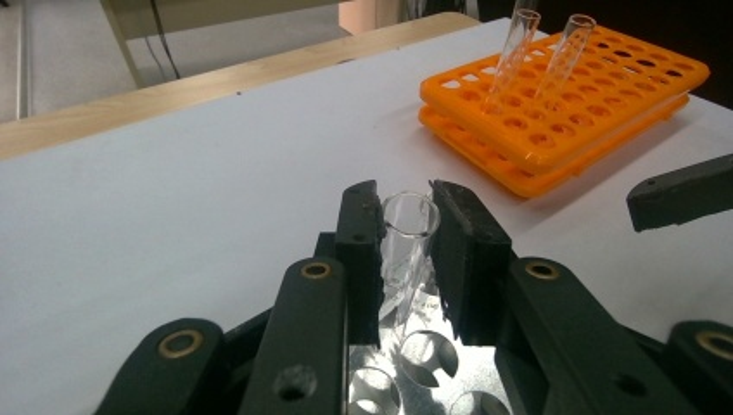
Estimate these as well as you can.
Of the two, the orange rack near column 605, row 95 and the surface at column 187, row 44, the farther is the surface at column 187, row 44.
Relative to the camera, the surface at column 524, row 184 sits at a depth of 25.6 centimetres.
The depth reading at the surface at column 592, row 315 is 6.1 centimetres.
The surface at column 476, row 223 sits 8.3 centimetres from the camera.
